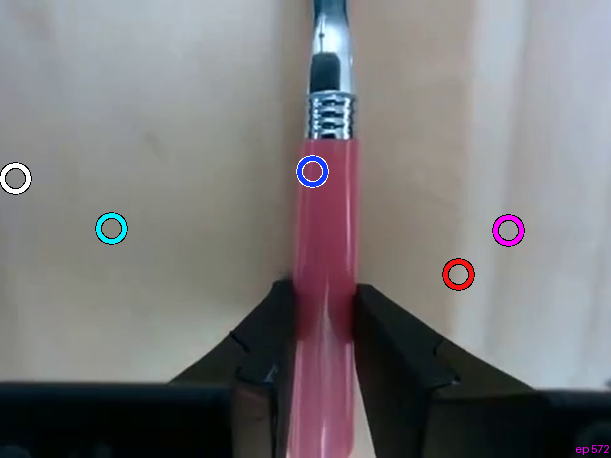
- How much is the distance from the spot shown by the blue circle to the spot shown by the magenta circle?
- 2.2 in.
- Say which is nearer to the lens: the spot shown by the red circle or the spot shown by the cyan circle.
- The spot shown by the cyan circle.
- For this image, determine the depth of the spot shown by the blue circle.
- 3.4 in.
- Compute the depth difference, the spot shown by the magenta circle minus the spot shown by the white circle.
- 1.2 in.
